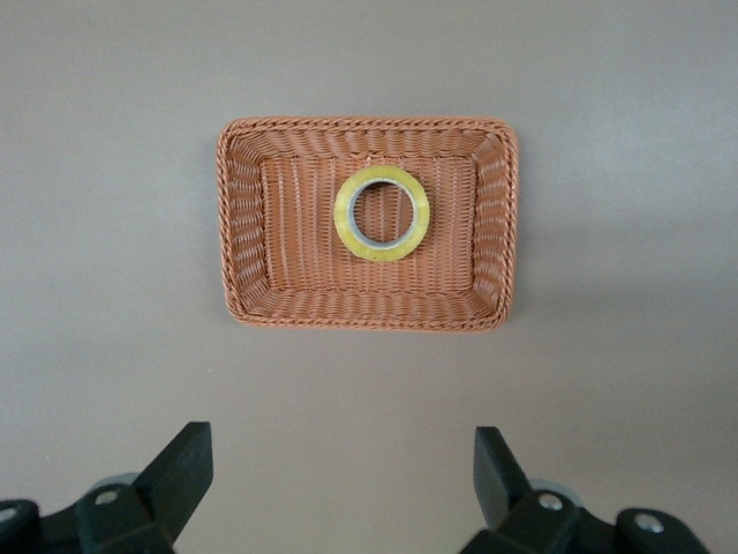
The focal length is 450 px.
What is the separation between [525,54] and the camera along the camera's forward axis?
52.1cm

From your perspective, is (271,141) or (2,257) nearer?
(271,141)

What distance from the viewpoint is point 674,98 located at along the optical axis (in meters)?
0.519

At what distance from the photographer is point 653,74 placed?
0.516 m

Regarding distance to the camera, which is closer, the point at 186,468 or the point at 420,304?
the point at 186,468

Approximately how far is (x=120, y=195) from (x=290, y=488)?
456 mm

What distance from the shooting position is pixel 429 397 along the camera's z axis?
1.947 ft

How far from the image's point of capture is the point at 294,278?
58.3 cm

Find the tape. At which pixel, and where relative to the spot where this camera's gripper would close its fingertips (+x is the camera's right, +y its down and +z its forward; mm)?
(382, 214), offset (22, -148, 399)

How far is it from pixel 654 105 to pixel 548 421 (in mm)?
411

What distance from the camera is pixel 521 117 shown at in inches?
20.94

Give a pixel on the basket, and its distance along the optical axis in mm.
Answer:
(247,218), 555 mm

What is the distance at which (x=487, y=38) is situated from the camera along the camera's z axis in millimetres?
520

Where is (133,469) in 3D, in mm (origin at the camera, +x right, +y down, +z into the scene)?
(-343, 268, 634)

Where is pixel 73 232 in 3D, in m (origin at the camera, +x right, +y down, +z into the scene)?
(-0.394, -0.065, 0.584)

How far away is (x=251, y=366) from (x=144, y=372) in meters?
0.151

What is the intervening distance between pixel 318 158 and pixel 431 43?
190 millimetres

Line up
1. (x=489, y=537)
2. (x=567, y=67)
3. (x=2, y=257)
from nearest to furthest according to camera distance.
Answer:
(x=489, y=537), (x=567, y=67), (x=2, y=257)

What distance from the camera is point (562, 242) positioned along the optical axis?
55.3 cm
